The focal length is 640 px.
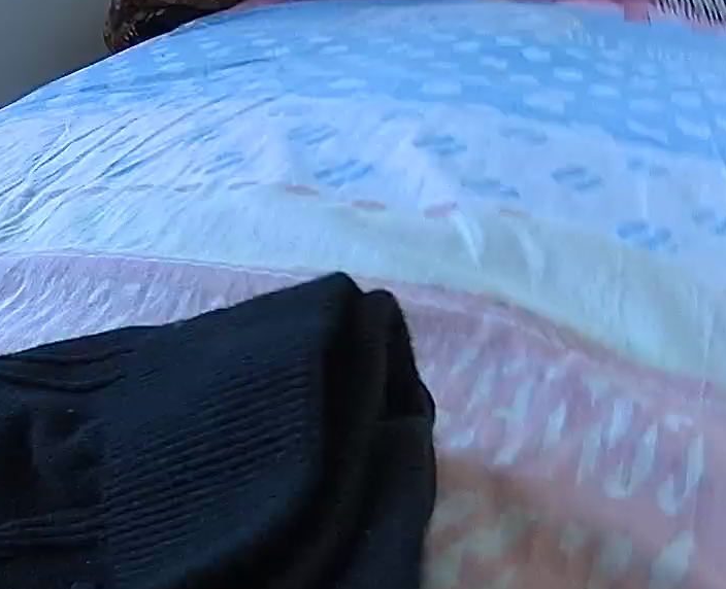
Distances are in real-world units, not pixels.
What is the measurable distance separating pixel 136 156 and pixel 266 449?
32.5 centimetres

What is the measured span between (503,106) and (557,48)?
0.30 metres

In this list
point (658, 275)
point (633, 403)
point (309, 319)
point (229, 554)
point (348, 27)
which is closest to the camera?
point (229, 554)

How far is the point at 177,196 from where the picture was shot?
0.31 metres

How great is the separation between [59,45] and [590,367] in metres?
1.81

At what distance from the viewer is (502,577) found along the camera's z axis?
0.435 ft

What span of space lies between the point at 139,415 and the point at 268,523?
0.04 metres

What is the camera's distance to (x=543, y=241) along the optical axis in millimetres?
251

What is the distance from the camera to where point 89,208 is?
0.32m

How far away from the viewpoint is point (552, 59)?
0.60 metres

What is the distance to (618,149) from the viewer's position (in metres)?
0.36

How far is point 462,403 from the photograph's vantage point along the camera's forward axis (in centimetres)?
18.0

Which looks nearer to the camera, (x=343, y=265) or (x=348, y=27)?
(x=343, y=265)

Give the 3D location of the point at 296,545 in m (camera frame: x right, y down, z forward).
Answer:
(-0.010, 0.041, 0.097)

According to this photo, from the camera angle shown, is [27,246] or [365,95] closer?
[27,246]

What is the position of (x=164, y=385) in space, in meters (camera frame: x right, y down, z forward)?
(-0.040, 0.018, 0.123)

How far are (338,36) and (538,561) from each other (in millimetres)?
724

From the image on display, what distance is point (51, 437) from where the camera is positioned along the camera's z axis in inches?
4.81

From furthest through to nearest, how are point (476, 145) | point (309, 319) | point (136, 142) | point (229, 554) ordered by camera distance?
point (136, 142) → point (476, 145) → point (309, 319) → point (229, 554)

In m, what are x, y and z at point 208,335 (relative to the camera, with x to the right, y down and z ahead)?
(-0.033, 0.008, 0.132)

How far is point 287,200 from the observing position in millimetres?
291

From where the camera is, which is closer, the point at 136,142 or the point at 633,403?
the point at 633,403

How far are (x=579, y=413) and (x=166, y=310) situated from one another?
14.8cm
